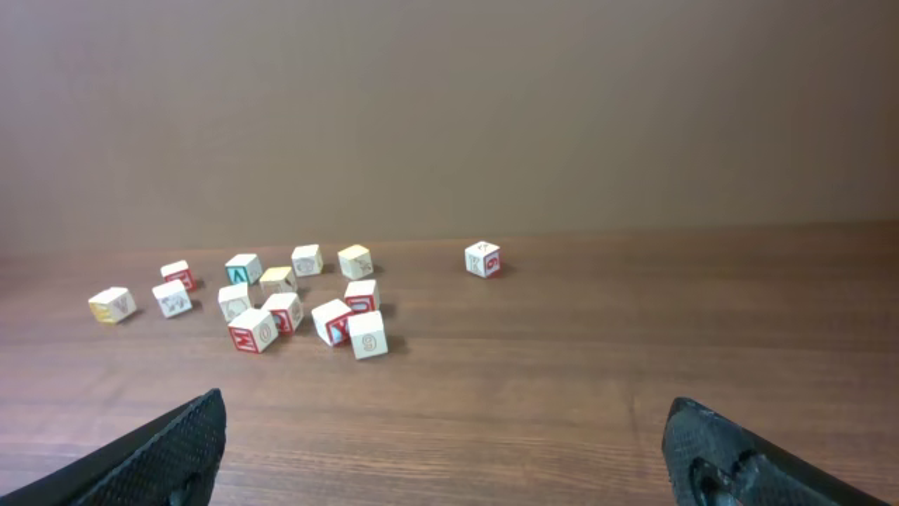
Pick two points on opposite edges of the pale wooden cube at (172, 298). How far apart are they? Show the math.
Real size ≈ 3.9 cm
Edge pixels: (166, 282), (178, 314)
Size in pixels = √((178 - 166)² + (314 - 282)²) = 34 px
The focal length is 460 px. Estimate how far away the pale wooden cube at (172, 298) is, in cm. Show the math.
Depth = focal length · real size / size in pixels = 460 · 3.9 / 34 = 52.8 cm
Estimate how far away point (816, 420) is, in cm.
30.7
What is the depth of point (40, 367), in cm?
46.3
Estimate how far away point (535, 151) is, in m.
0.581
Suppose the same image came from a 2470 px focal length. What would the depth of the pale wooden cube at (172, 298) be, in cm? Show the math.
Depth = focal length · real size / size in pixels = 2470 · 3.9 / 34 = 283.3 cm
